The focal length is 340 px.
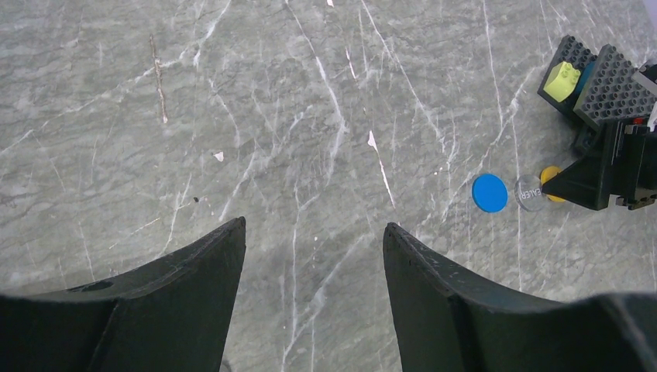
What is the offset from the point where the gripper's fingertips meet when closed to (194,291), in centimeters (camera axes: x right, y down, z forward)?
(-3.1, 1.1, -5.6)

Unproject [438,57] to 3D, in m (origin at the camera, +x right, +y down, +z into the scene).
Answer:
(0.153, -0.180, 0.459)

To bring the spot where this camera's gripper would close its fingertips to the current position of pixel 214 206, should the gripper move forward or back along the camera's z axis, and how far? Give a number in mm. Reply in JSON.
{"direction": "forward", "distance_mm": 197}

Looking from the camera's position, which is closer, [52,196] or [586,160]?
[52,196]

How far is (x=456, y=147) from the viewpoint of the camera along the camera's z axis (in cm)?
43.5

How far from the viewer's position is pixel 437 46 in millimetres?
463

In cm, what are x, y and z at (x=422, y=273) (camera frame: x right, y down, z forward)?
(2.5, 2.3, 8.8)

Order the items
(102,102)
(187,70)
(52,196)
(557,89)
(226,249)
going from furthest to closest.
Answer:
1. (557,89)
2. (187,70)
3. (102,102)
4. (52,196)
5. (226,249)

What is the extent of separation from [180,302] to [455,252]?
0.375 metres

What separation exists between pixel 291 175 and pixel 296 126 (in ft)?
0.192

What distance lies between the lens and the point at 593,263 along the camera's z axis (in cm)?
45.1

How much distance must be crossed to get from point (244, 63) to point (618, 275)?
56.9 cm

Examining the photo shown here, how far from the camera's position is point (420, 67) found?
0.449 meters

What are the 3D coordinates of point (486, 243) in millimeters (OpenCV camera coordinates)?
(199, 70, 416)

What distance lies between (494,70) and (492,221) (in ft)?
0.724

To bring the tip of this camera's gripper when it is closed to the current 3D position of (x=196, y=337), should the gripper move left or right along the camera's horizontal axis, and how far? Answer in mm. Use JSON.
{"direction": "left", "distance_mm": 31}

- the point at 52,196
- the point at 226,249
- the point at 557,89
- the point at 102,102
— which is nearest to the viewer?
the point at 226,249

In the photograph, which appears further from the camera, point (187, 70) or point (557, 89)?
point (557, 89)

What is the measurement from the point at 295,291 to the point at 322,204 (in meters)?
0.097

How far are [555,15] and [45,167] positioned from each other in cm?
72.5

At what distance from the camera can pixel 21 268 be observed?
294 millimetres

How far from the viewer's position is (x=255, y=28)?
1.312 ft

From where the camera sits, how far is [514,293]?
3.12 inches

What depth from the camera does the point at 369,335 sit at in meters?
0.357

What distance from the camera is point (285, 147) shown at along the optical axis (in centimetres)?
37.8

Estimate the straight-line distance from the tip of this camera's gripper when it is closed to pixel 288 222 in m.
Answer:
0.216

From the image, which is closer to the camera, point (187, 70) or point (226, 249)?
point (226, 249)
